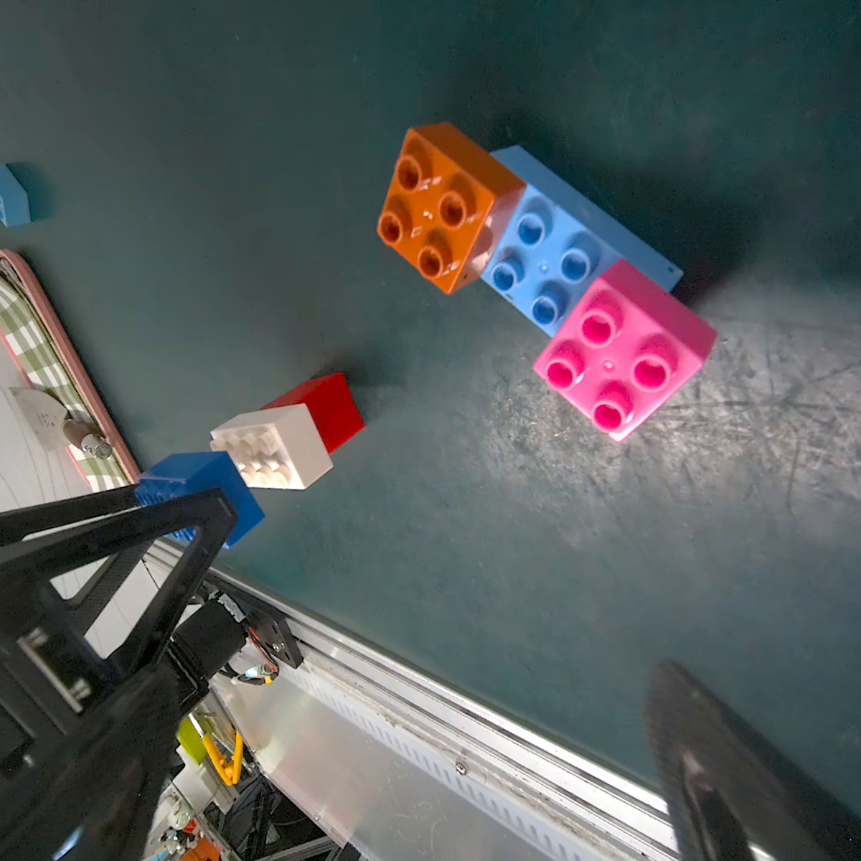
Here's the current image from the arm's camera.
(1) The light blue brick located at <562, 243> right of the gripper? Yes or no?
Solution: yes
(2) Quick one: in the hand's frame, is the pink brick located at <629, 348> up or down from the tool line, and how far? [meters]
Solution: up by 0.05 m
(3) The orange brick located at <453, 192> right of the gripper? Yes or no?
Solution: yes
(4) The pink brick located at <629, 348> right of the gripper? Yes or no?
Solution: yes
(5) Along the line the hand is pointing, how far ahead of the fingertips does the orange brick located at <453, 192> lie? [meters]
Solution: 0.08 m
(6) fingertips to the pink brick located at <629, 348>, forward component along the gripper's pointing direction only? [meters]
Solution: 0.06 m
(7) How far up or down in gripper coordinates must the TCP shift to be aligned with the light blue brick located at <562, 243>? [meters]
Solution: up by 0.07 m
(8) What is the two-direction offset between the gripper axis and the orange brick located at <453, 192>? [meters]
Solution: right by 0.01 m and up by 0.08 m
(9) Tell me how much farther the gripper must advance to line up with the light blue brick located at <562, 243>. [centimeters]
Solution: 9 cm
